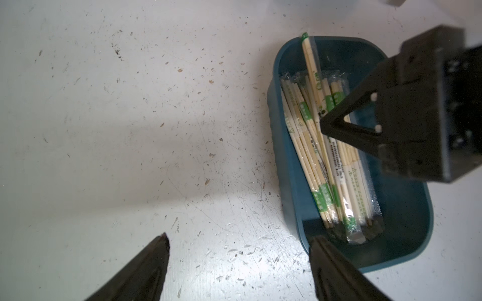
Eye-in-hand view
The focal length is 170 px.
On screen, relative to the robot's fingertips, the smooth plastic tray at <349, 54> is higher.
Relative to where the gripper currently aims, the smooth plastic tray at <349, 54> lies 14.8 cm right and 9.3 cm up.
